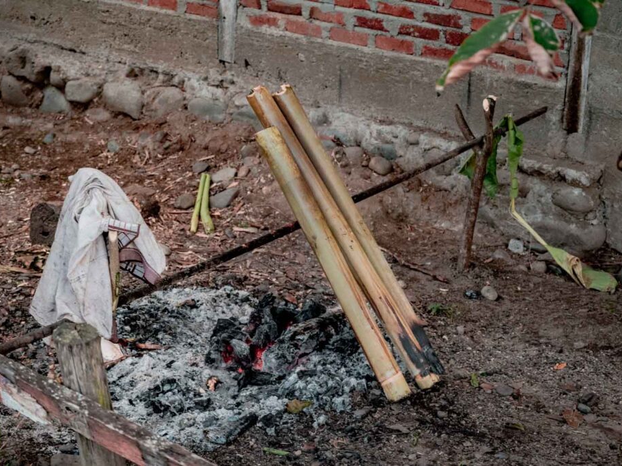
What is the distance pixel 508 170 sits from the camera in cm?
541

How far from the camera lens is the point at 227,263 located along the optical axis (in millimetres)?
5358

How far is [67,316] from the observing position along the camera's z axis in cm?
398

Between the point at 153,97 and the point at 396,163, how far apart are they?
81.1 inches

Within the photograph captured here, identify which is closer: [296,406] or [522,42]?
[296,406]

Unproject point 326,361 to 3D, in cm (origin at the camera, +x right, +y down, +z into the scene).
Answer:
(8, 65, 423)

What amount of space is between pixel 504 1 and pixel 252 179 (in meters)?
2.10

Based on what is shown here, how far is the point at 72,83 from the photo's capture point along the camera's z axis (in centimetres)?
675

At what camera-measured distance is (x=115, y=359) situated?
14.0 ft

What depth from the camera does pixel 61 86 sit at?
685 cm

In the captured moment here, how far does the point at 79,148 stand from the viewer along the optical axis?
661 centimetres

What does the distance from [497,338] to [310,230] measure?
54.3 inches

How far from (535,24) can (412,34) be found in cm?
373

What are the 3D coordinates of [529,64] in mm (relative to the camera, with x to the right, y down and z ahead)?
(1348, -1041, 5161)

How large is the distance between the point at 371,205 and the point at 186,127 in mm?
1694

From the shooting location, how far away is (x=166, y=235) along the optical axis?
18.4 feet

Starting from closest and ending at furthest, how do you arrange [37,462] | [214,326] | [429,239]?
1. [37,462]
2. [214,326]
3. [429,239]

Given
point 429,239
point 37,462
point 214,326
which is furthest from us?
point 429,239

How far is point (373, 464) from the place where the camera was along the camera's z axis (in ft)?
11.8

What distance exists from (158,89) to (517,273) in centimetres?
311

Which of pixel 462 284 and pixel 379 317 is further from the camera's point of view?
pixel 462 284

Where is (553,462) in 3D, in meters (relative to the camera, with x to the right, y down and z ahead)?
(1.04, 0.98, 3.58)

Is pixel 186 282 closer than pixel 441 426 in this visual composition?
No
